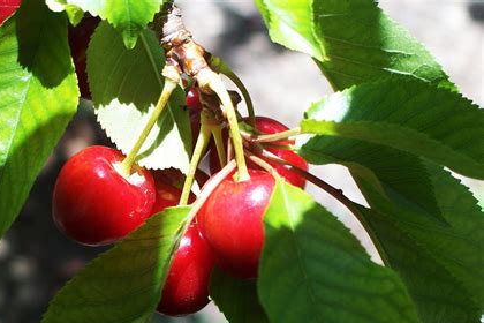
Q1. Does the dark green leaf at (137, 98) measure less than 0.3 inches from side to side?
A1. no

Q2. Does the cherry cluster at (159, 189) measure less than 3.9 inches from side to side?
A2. yes

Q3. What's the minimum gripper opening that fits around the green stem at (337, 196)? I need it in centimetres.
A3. 0.2 centimetres

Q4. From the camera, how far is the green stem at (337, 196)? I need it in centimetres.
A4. 30.8 centimetres

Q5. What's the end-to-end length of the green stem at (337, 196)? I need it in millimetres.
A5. 38 millimetres

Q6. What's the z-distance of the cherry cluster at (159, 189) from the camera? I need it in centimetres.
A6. 32.0 centimetres

